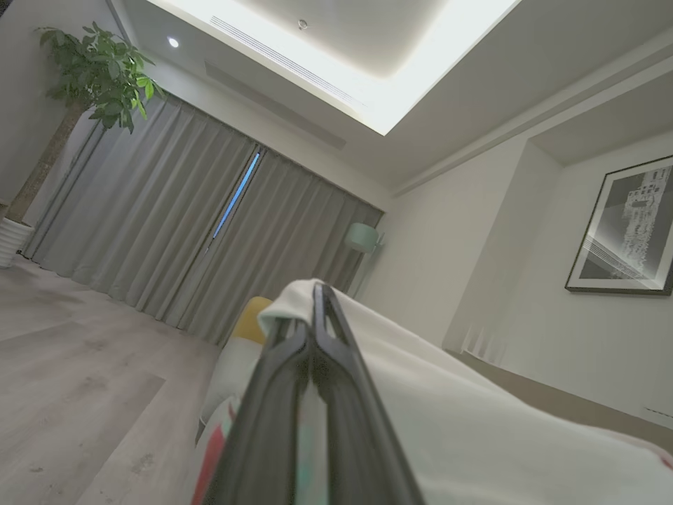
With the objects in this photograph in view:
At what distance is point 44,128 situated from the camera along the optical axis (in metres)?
2.44

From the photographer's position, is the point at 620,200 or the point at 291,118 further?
the point at 291,118

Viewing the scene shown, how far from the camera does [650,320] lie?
1.25 metres

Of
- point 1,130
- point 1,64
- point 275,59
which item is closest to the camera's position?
point 1,64

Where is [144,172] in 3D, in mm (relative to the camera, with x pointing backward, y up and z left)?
(-3206, 780, 1867)

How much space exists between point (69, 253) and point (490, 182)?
3523 millimetres

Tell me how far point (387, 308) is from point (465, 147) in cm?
132.6

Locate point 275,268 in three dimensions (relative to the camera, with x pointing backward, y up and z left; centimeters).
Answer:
(-348.5, -16.0, 63.5)

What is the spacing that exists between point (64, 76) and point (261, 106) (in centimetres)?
165.2

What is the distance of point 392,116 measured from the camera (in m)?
2.82

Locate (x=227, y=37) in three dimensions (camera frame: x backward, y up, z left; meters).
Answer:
(-2.709, 1.720, 0.872)

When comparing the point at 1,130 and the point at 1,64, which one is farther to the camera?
the point at 1,130

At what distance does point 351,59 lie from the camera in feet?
8.51

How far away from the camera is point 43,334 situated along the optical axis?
1.64 metres

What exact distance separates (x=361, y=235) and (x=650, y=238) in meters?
2.04

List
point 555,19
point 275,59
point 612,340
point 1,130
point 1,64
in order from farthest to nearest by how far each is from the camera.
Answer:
point 275,59 → point 1,130 → point 1,64 → point 555,19 → point 612,340

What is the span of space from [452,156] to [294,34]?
1.51 metres

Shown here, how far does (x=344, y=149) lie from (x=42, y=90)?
251.2cm

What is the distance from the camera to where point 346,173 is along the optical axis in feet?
12.12

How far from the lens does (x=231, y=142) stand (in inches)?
136.17

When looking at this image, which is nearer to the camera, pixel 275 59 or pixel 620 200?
pixel 620 200

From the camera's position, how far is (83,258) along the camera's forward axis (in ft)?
9.82

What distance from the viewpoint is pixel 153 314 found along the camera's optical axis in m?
3.12
